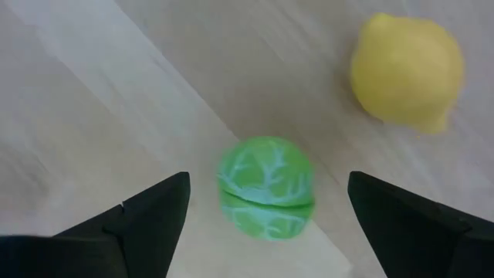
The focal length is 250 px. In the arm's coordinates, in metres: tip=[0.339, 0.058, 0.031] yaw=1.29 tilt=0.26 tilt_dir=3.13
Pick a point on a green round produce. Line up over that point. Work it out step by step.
Green round produce: pixel (266, 169)
Where the gripper would land: (272, 184)
Error right in the picture ~ -0.003 m
Error up in the picture ~ 0.006 m
Picture right, in the arm's axes = (cos(yaw), sin(yaw)) = (cos(1.29), sin(1.29)) = (0.277, 0.961)
Picture up, in the arm's axes = (-sin(yaw), cos(yaw)) = (-0.961, 0.277)
Move = error right * picture right + error up * picture up = -0.003 * (0.277, 0.961) + 0.006 * (-0.961, 0.277) = (-0.007, -0.001) m
New position = tip + move = (0.339, 0.058) + (-0.007, -0.001) = (0.332, 0.057) m
Length of the move = sqrt((-0.007)**2 + (-0.001)**2) = 0.007 m
Already lined up (within 0.02 m)? 0.007 < 0.02, so yes
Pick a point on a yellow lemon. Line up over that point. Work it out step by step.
Yellow lemon: pixel (407, 62)
Where the gripper would land: (272, 184)
Error right in the picture ~ 0.055 m
Error up in the picture ~ 0.052 m
Picture right, in the arm's axes = (cos(yaw), sin(yaw)) = (cos(1.29), sin(1.29)) = (0.277, 0.961)
Picture up, in the arm's axes = (-sin(yaw), cos(yaw)) = (-0.961, 0.277)
Move = error right * picture right + error up * picture up = 0.055 * (0.277, 0.961) + 0.052 * (-0.961, 0.277) = (-0.035, 0.067) m
New position = tip + move = (0.339, 0.058) + (-0.035, 0.067) = (0.304, 0.125) m
Length of the move = sqrt((-0.035)**2 + 0.067**2) = 0.076 m
Already lined up (within 0.02 m)? 0.076 >= 0.02, so no
